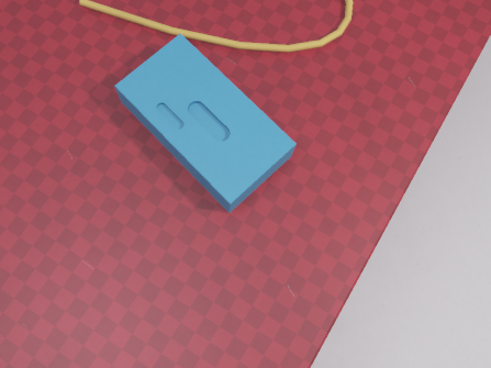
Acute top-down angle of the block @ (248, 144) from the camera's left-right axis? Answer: 46°.
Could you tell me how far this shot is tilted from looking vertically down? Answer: 18°.
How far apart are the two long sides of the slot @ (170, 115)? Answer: 0.8 cm.
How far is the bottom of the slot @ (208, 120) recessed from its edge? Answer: 0.4 cm.
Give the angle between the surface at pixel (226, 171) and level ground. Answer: 0°.
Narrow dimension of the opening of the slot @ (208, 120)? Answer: 1.4 cm.
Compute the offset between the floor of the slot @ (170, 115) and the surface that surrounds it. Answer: 0.3 cm.
